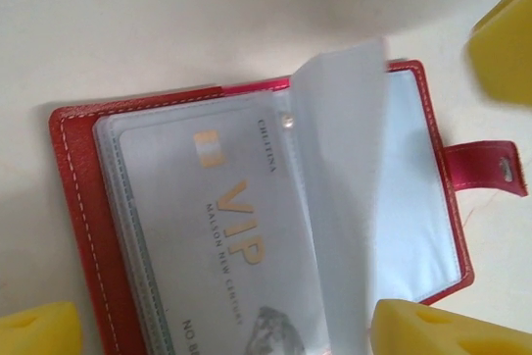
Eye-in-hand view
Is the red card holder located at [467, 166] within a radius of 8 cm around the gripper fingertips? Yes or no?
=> no
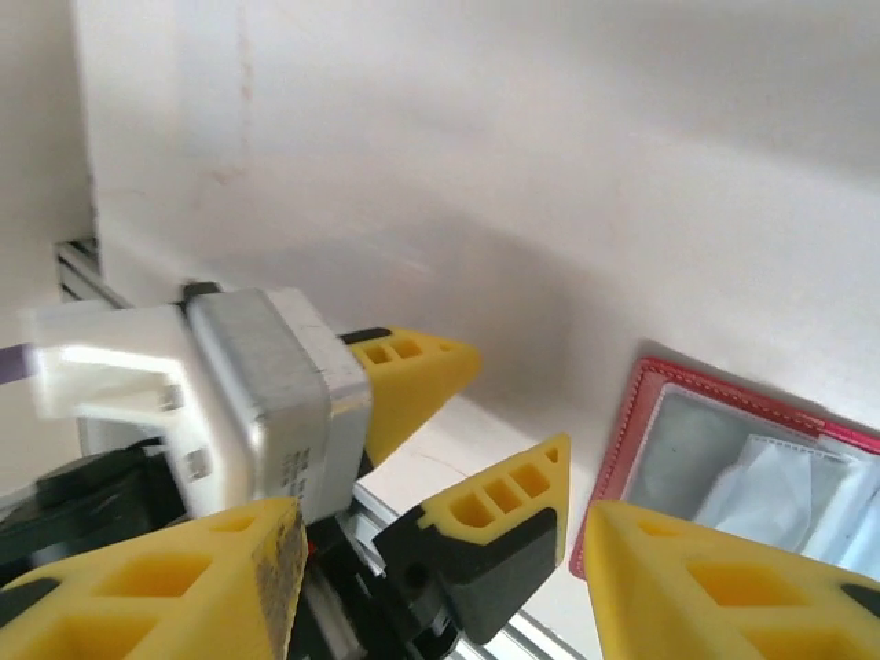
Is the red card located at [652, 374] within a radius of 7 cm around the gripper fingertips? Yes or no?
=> no
